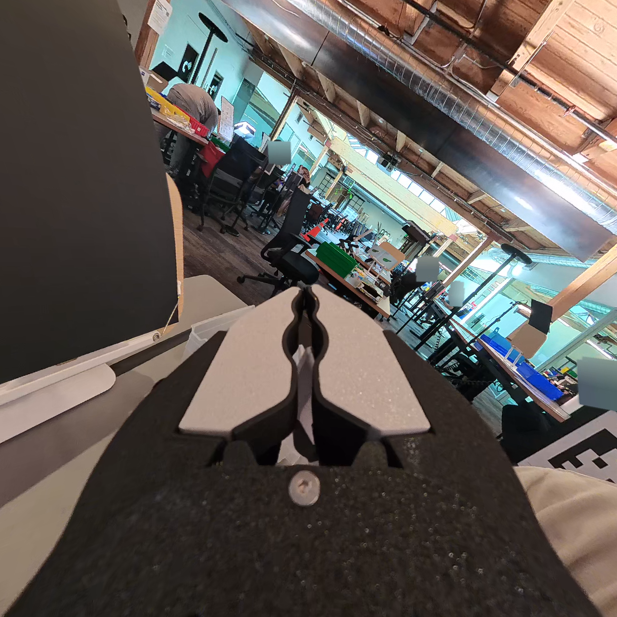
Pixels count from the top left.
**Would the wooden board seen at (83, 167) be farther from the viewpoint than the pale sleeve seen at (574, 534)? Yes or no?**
no

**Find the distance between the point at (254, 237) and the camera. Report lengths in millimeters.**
~3908 millimeters

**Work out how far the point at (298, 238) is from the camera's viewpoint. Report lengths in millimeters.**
~2072 millimeters

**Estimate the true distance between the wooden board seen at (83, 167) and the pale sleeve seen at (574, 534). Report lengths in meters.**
~0.690 meters

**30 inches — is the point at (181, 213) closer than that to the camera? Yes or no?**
yes

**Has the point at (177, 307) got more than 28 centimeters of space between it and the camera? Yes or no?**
yes

